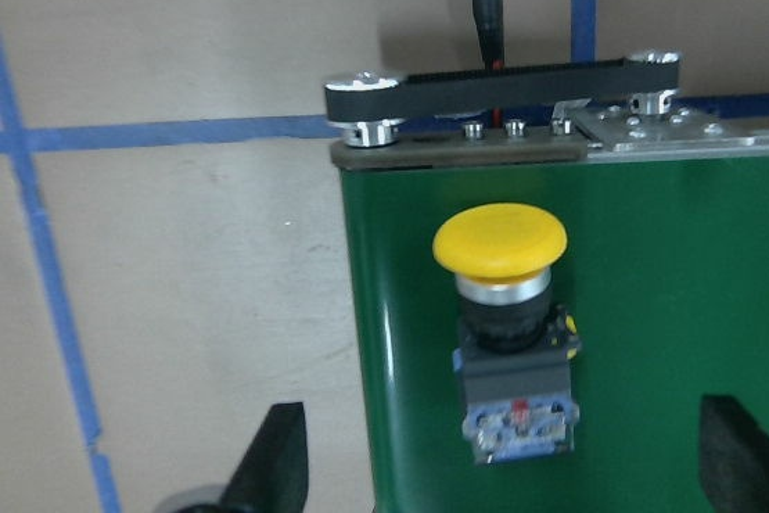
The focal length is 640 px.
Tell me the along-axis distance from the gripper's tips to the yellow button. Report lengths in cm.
3.7
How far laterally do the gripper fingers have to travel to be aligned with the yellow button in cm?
0.3 to the right
